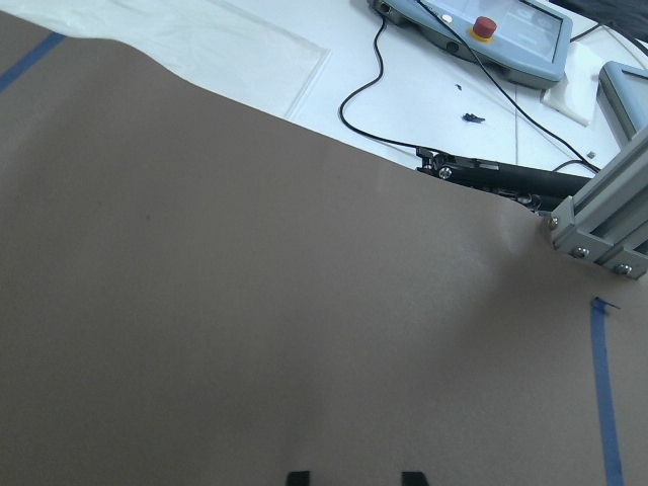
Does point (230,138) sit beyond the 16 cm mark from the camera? Yes.
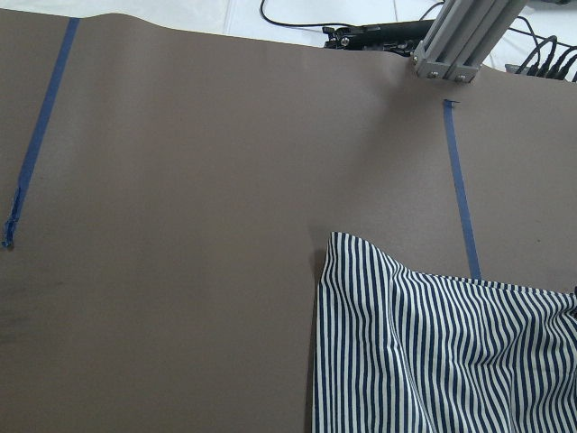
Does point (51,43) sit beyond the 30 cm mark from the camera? Yes.
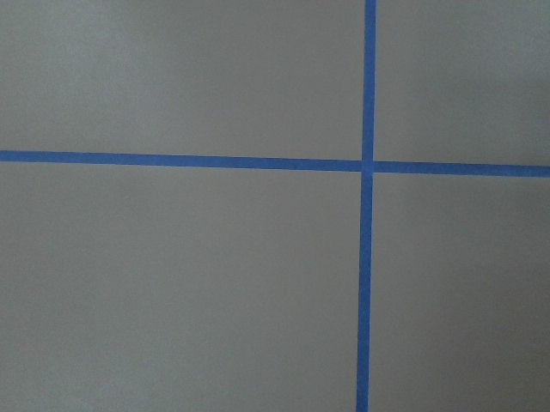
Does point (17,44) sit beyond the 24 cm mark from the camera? Yes.
